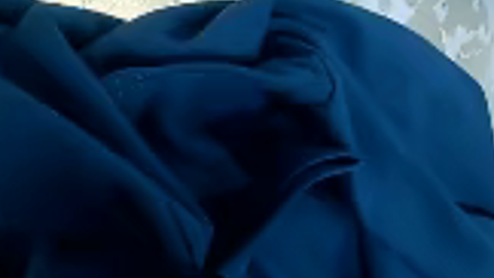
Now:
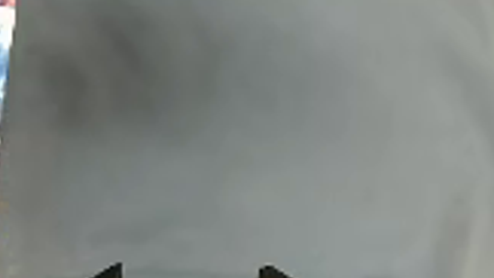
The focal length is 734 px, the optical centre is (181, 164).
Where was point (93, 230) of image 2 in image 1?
out of view
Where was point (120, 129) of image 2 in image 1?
out of view
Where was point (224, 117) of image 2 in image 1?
out of view
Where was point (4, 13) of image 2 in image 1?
out of view
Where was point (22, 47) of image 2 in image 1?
out of view
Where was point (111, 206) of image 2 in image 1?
out of view
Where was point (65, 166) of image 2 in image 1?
out of view
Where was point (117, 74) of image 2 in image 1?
out of view
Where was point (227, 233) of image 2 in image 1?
out of view
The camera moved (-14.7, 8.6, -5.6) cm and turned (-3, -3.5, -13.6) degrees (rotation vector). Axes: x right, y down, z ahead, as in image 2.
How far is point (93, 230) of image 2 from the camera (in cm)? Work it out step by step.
In image 1: out of view, so can't triangulate
Estimated depth ≈ 30.6 cm
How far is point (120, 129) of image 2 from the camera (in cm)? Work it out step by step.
In image 1: out of view, so can't triangulate
Estimated depth ≈ 29.0 cm
